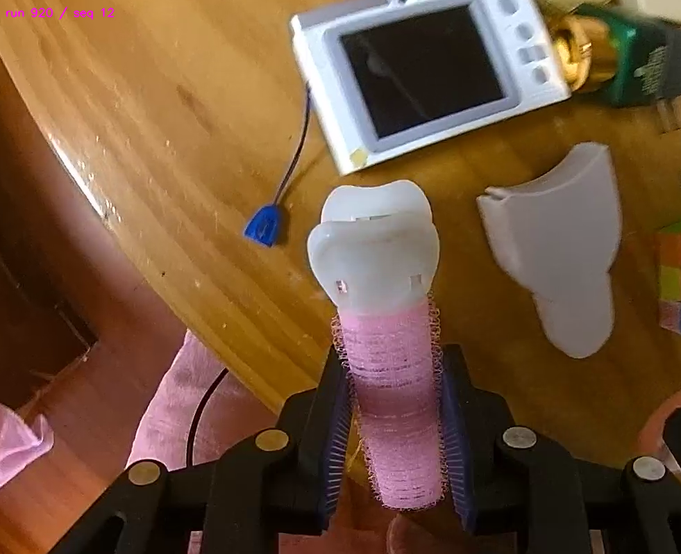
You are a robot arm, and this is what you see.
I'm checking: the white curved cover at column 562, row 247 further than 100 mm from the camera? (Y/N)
Y
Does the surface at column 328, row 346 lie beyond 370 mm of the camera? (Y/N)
N
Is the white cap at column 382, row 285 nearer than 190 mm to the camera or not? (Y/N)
Y
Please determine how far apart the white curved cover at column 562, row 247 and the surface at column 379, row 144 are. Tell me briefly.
76 mm or so.
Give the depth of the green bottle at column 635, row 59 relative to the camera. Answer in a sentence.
That's 108 mm.
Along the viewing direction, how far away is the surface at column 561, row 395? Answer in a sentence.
Its depth is about 177 mm.
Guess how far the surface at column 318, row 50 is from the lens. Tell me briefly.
Around 116 mm.
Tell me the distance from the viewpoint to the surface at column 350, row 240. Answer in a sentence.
The camera is 86 mm from the surface at column 350, row 240.
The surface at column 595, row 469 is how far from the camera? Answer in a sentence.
It's roughly 65 mm from the lens.
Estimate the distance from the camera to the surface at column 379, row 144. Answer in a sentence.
It's about 124 mm away.
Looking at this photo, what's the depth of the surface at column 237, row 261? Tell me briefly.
Roughly 152 mm from the viewpoint.
